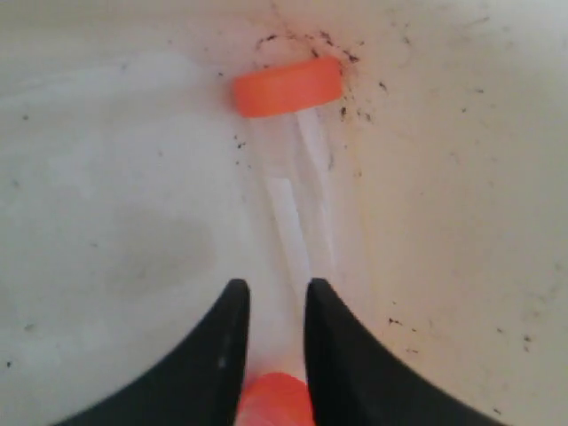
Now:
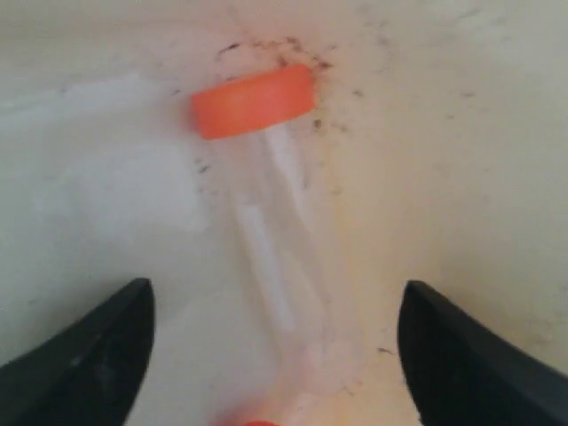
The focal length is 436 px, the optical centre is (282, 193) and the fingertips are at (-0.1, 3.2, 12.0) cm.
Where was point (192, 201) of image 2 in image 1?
[228, 172]
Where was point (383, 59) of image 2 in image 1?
[405, 56]
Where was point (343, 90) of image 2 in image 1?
[369, 81]
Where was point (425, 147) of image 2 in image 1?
[441, 136]
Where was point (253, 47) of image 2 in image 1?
[289, 39]
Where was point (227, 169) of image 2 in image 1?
[261, 145]
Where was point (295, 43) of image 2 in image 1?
[328, 38]
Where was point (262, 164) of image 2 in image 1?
[292, 143]
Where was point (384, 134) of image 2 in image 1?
[406, 122]
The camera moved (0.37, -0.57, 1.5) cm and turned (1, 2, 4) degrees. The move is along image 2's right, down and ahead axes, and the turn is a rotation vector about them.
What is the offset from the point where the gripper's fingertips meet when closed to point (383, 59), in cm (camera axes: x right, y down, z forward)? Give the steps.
In image 1: (405, 56)
Lens distortion: small
Corrected for the turn = (405, 56) rotated by (-1, -2, -4) degrees = (379, 58)
Disparity in x = 379 - 383 = -4 px, too small to triangulate
Depth ≈ 11.0 cm
Right of the camera = (x - centre x) * depth / focal length = (383 - 282) * 11.0 / 436 = 2.5 cm
Down from the camera = (y - centre y) * depth / focal length = (59 - 193) * 11.0 / 436 = -3.4 cm
Offset = (right, down, depth) - fingertips = (2.5, -3.4, 11.0) - (-0.1, 3.2, 12.0) = (2.6, -6.6, -1.0) cm
Between the fingers? no
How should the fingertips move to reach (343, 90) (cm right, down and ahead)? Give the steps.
In image 1: (369, 81)
Lens distortion: small
Corrected for the turn = (369, 81) rotated by (-1, -2, -4) degrees = (345, 85)
Disparity in y = 85 - 90 = -5 px, too small to triangulate
Depth ≈ 12.5 cm
Right of the camera = (x - centre x) * depth / focal length = (343 - 282) * 12.5 / 436 = 1.7 cm
Down from the camera = (y - centre y) * depth / focal length = (90 - 193) * 12.5 / 436 = -3.0 cm
Offset = (right, down, depth) - fingertips = (1.7, -3.0, 12.5) - (-0.1, 3.2, 12.0) = (1.8, -6.2, 0.5) cm
Between the fingers? no
